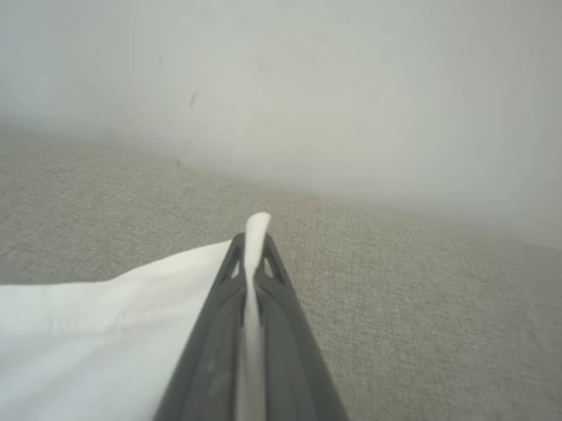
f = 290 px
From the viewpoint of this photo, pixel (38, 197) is 16.7 cm away.
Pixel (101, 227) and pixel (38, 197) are 5.4 cm apart.
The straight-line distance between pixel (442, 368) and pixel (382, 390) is 3.0 cm.
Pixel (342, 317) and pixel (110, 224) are 13.4 cm apart.
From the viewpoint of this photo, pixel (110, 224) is 15.8 cm away.
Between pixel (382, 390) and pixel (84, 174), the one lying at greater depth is pixel (84, 174).
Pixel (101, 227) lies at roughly 15.5 cm from the camera.
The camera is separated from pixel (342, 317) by 13.0 cm.
